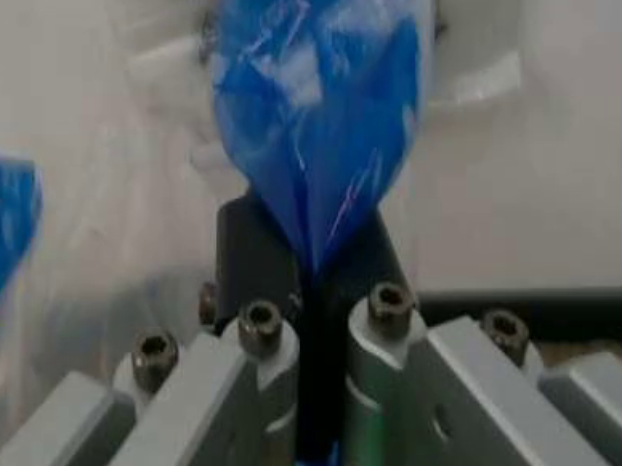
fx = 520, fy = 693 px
measured distance the surface at (544, 44) to the surface at (518, 200): 4 inches
Euclidean the surface at (587, 313)–the surface at (141, 132): 17 inches
camera range to the surface at (568, 64): 16 inches
the surface at (544, 44) depth (from camera): 16 inches
